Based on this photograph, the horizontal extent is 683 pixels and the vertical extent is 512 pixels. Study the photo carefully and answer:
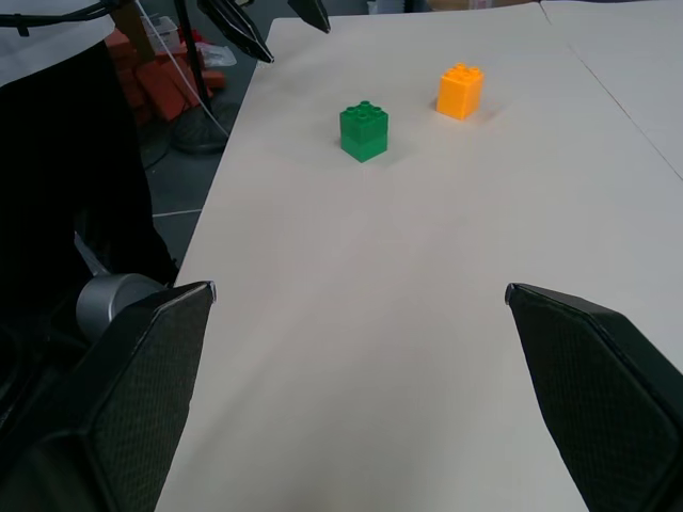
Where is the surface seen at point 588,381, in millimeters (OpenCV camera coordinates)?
(43, 21, 70)

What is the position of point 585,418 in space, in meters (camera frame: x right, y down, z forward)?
(0.042, 0.028, 0.071)

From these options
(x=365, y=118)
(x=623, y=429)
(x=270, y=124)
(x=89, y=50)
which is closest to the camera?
(x=623, y=429)

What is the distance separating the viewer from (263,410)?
0.222m

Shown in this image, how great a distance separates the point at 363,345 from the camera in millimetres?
245

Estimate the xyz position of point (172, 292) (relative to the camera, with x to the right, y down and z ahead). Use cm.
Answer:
(-3.4, 0.8, 8.6)

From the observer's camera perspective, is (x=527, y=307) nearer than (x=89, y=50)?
Yes

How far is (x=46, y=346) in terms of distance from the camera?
33.2 centimetres

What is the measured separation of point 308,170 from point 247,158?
64mm

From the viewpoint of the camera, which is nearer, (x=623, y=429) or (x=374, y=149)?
(x=623, y=429)

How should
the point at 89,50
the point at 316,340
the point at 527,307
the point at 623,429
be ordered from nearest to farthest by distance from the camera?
the point at 623,429 → the point at 527,307 → the point at 316,340 → the point at 89,50

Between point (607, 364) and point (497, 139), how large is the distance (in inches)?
14.89

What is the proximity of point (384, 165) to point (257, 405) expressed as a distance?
0.781 ft

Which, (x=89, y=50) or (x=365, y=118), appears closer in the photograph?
(x=365, y=118)

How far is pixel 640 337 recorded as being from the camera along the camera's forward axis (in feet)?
0.222

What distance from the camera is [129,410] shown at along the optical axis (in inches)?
2.39

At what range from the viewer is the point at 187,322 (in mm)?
84

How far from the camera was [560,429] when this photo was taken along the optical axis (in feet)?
0.257

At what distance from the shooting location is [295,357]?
243 millimetres

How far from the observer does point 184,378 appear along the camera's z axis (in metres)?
0.083

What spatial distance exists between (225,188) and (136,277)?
0.141 metres

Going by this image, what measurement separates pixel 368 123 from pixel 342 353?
202 millimetres

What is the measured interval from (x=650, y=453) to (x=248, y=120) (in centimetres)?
44.9
